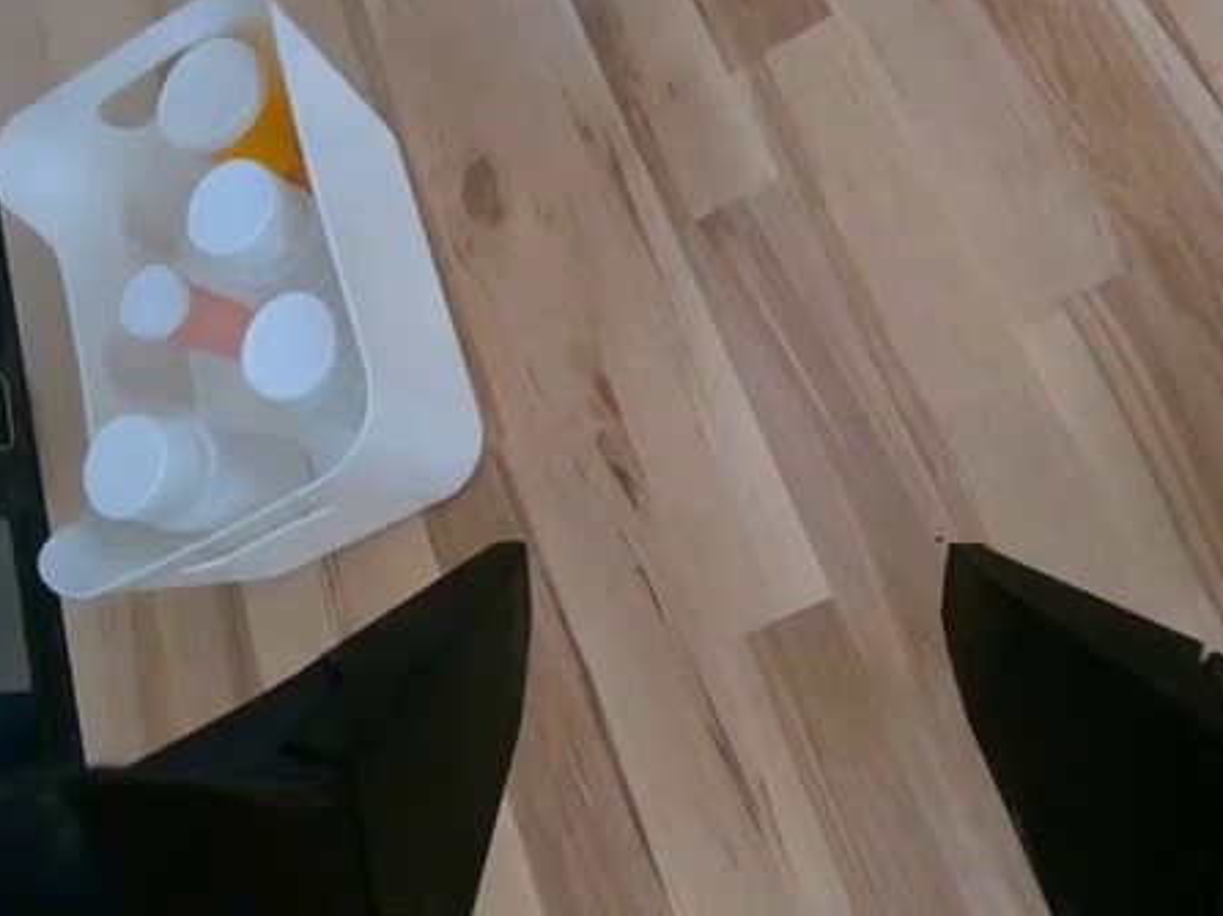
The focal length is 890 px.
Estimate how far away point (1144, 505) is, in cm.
26.4
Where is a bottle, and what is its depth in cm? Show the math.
Location: (185, 478)
Edges: (185, 530), (205, 425)
Apparent span = sqrt((205 - 185)**2 + (530 - 425)**2) = 107 px
Actual span ~ 3.7 cm
Distance from the camera = focal length * actual span / apparent span = 890 * 3.7 / 107 = 30.8 cm
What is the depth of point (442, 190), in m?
0.37
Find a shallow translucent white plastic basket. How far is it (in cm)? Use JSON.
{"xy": [91, 179], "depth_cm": 35.3}
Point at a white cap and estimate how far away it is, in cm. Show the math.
Location: (215, 89)
Edges: (186, 148), (239, 43)
Apparent span = sqrt((239 - 186)**2 + (148 - 43)**2) = 118 px
Actual span ~ 4.3 cm
Distance from the camera = focal length * actual span / apparent span = 890 * 4.3 / 118 = 32.4 cm
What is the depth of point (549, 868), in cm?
30.0
